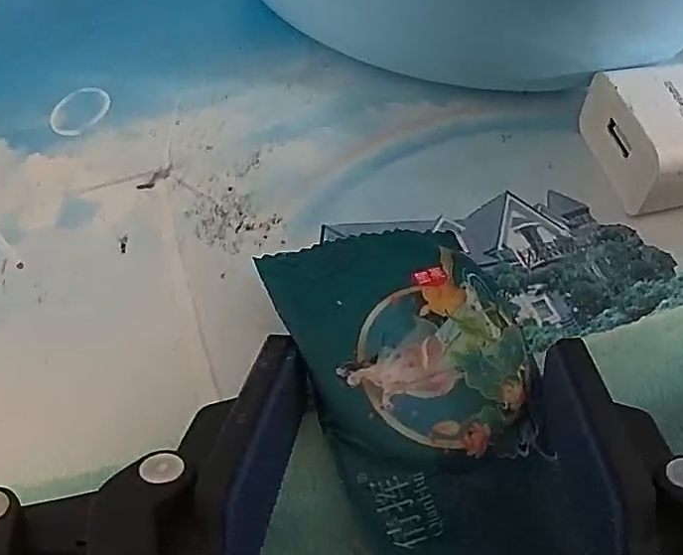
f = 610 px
The point at column 94, row 378 appears at a camera distance of 13.4 cm.
A string stretched from the point at column 94, row 378 to the point at column 250, row 50 would measure 11.9 cm.
The camera is separated from the point at column 559, row 292 by 14.3 cm.
The Euclidean distance from the point at column 612, row 504 to the point at column 581, row 287 measures 8.1 cm.
The point at column 612, row 504 and the point at column 250, row 50 differ in depth, and the closer of them is the point at column 612, row 504.
From the look of it, the point at column 277, row 414 is 10.3 cm from the camera.
In the real scene, the point at column 277, row 414 and the point at column 559, row 292 are separated by 7.8 cm, point to point.
